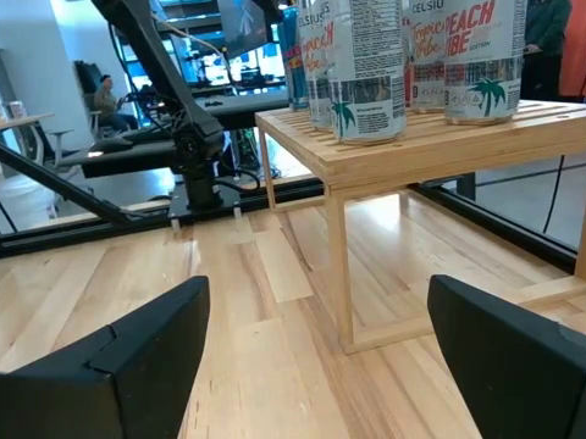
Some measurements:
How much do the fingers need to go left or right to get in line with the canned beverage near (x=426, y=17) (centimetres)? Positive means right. +12.2
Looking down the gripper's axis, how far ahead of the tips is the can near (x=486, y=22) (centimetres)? 22.1
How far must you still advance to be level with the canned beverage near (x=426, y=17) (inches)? 12.4
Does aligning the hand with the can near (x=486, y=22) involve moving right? Yes
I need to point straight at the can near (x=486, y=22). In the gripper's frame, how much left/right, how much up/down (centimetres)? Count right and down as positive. +13.5, -9.1
